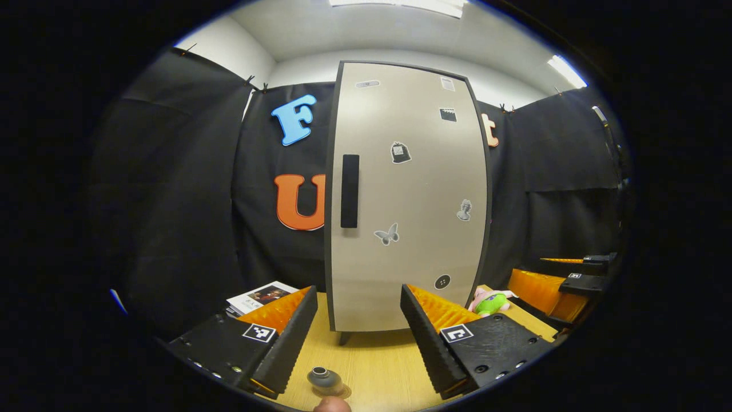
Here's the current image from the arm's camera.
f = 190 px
| camera range to the closed cabinet door at x=409, y=195 (cm) | 35.6 |
| point x=461, y=82 to the closed cabinet door at x=409, y=195 dist (cm) | 44.0 |
| distance from camera to point x=470, y=169 (cm) | 36.1 |
| range to point x=330, y=273 (cm) | 35.7 |
| depth difference (point x=497, y=201 farther than point x=461, y=82) (cm) | 48.9 |
